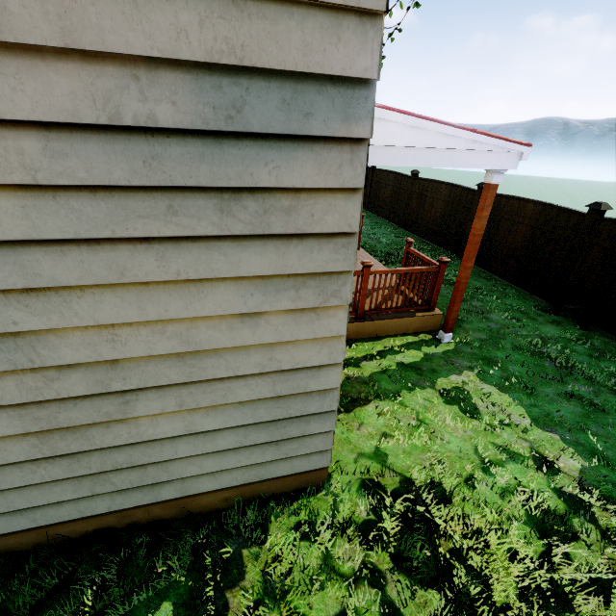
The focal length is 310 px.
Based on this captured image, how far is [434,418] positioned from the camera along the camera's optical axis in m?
3.98

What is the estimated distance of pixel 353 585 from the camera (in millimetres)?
2426

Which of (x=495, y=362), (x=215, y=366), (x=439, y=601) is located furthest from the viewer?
(x=495, y=362)

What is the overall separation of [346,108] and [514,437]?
4.13 meters

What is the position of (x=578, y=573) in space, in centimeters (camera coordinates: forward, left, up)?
(246, -216, -212)

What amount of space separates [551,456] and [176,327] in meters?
4.25

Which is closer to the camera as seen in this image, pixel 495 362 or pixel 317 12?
pixel 317 12

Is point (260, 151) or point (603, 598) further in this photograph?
point (603, 598)

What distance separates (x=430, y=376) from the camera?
4695mm

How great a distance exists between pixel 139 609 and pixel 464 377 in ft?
14.9

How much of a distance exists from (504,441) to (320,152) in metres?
3.95

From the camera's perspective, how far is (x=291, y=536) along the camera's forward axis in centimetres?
272

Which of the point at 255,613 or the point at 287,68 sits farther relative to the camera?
the point at 255,613

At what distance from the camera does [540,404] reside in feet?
14.0

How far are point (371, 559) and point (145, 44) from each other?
142 inches

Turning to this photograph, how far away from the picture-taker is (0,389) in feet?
5.93

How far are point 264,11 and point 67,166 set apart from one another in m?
1.10

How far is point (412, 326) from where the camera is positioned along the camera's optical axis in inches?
225

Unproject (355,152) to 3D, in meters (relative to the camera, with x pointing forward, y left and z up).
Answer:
(1.66, -0.26, 0.84)

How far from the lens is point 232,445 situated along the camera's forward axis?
2.49 meters

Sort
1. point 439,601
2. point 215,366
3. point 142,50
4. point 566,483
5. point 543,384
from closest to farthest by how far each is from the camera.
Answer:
point 142,50 < point 215,366 < point 439,601 < point 566,483 < point 543,384

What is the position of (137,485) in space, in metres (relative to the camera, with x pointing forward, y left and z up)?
(2.45, 1.36, -1.41)

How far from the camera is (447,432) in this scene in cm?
379
